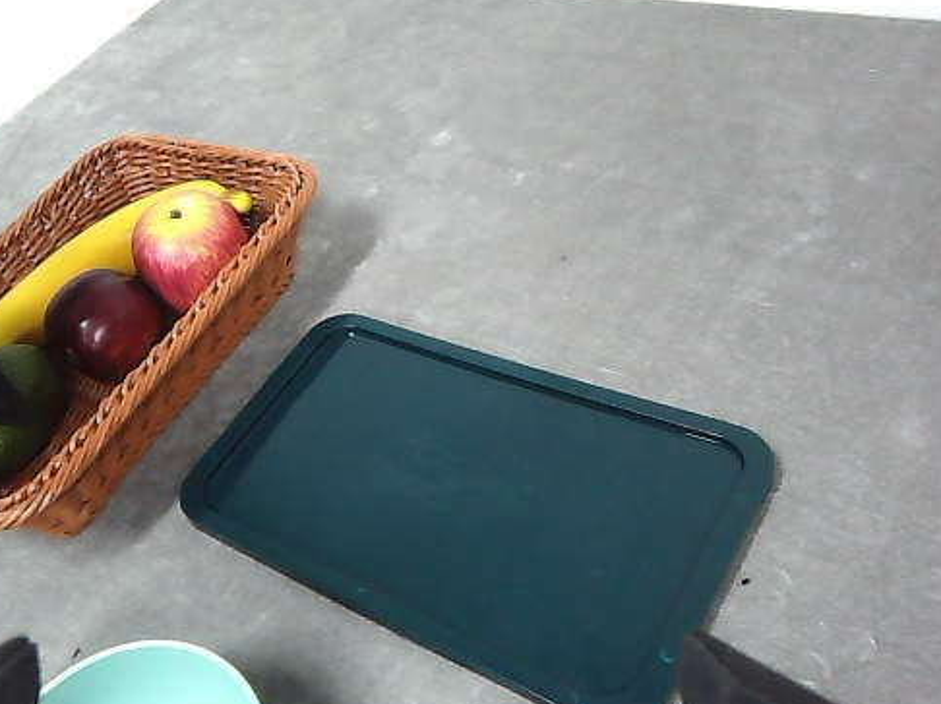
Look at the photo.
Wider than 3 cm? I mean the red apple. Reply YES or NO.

YES.

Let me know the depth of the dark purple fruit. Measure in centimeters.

Somewhere near 49 cm.

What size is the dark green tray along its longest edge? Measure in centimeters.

Approximately 27 cm.

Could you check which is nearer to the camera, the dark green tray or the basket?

The dark green tray is the nearer one.

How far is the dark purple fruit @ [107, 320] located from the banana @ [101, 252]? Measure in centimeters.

Roughly 8 cm in a straight line.

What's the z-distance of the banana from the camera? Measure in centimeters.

Around 55 cm.

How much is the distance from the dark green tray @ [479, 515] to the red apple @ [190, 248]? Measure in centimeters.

My estimate is 23 cm.

